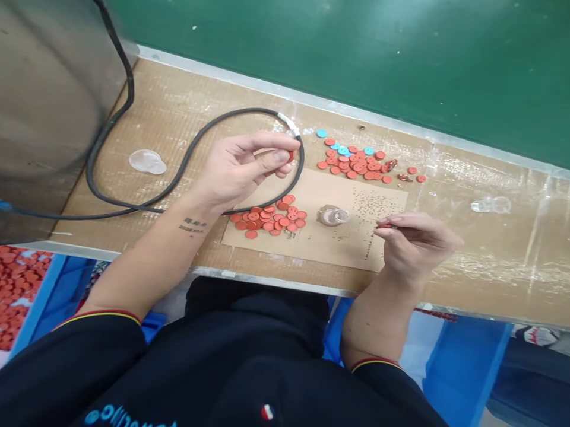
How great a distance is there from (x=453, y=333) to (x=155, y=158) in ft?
3.290

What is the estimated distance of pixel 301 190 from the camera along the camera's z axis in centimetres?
31.3

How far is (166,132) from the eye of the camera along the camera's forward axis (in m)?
0.267

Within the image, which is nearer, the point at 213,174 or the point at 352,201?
the point at 213,174

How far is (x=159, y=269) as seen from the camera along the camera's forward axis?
0.654ft

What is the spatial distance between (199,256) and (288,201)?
17.9 centimetres

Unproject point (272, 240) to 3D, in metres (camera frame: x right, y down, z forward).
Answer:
(-0.021, 0.057, 0.294)

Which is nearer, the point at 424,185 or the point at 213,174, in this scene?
the point at 213,174

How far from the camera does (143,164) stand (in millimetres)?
239

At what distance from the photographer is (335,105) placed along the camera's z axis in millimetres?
340

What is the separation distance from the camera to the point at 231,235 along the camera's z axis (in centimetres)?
28.1

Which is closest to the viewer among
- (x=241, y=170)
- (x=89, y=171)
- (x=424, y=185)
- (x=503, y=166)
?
(x=241, y=170)

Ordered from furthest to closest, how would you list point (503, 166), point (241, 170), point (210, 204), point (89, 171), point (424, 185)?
point (503, 166)
point (424, 185)
point (89, 171)
point (210, 204)
point (241, 170)

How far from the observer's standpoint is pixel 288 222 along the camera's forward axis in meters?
0.296

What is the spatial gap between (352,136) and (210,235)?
32.5 cm

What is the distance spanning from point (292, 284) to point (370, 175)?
11.08 inches

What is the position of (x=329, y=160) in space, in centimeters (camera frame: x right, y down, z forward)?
(7.4, -11.8, 32.4)

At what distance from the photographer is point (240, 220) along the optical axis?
0.283 metres

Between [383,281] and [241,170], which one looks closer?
[241,170]

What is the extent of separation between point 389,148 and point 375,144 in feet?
0.098

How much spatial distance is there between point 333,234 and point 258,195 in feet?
0.496

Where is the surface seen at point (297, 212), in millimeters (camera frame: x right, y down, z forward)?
(19, -1, 302)

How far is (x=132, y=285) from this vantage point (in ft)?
0.643
